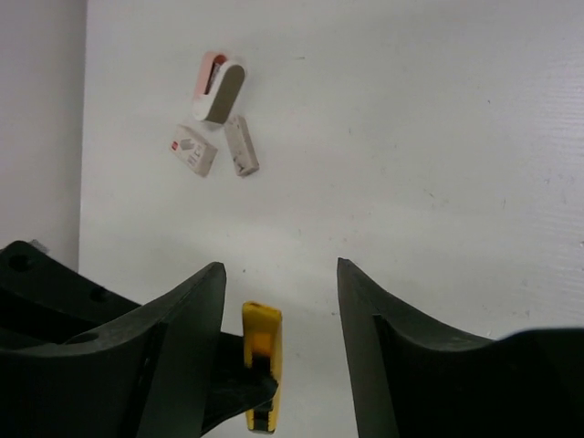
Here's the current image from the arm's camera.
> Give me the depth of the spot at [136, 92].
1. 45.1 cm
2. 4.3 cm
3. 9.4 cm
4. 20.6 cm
1
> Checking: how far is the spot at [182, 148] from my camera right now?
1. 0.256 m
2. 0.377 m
2
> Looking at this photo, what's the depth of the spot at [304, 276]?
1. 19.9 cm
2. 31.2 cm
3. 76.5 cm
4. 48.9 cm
2
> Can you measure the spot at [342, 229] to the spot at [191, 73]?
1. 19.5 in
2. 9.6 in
2
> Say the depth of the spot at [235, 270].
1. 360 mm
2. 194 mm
1
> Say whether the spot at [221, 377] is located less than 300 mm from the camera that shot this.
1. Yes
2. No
1
